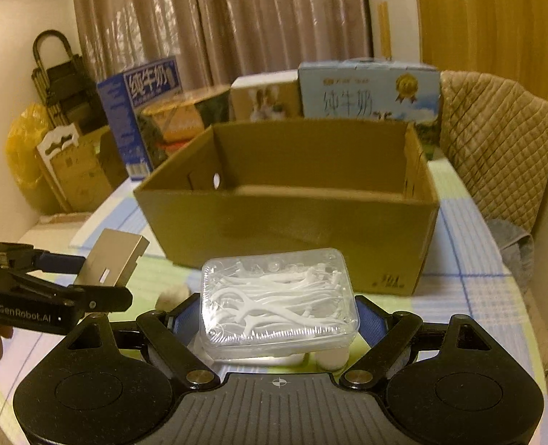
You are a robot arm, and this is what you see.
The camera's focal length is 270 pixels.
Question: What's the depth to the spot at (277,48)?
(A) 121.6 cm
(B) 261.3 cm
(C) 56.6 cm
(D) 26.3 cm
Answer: (A) 121.6 cm

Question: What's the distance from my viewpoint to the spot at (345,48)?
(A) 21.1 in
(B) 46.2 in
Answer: (B) 46.2 in

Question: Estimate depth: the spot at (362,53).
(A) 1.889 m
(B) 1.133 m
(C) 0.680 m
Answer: (B) 1.133 m

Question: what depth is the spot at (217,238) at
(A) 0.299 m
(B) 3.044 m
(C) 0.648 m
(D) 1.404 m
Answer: (A) 0.299 m

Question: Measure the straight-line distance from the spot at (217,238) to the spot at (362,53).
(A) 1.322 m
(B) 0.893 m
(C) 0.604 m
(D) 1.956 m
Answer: (A) 1.322 m

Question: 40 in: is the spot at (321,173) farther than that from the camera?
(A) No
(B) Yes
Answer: (A) No

